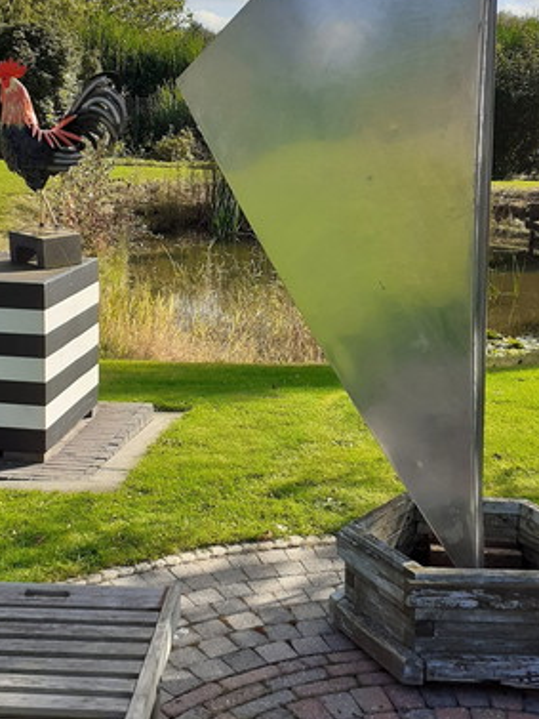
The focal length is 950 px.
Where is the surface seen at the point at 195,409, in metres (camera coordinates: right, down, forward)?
(-0.56, 0.37, 7.26)

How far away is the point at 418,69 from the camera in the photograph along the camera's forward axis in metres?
3.23

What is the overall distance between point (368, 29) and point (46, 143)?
3.65 meters

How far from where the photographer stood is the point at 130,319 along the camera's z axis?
10.4 metres

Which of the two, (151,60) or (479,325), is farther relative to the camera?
(151,60)

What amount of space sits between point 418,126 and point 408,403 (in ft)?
3.38

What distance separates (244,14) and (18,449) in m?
3.50

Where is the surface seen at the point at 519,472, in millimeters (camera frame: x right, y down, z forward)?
(1570, 700, 6013)

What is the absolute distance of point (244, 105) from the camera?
3.55 m

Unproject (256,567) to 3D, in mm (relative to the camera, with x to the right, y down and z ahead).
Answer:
(-65, 1020, 4779)

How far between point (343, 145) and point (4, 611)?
204 centimetres

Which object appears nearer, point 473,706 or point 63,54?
point 473,706

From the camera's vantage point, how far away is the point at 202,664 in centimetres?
394

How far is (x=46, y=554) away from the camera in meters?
4.84

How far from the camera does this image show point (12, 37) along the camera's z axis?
81.3ft

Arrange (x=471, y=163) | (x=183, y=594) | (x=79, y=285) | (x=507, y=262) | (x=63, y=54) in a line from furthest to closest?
(x=63, y=54) > (x=507, y=262) > (x=79, y=285) > (x=183, y=594) > (x=471, y=163)

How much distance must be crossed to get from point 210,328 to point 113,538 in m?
6.03

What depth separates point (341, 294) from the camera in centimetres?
360

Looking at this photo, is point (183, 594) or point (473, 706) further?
point (183, 594)

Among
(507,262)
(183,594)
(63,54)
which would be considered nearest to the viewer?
(183,594)

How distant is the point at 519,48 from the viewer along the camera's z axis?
24608 millimetres

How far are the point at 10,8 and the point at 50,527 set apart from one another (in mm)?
29594

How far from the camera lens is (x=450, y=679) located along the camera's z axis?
3.71 m
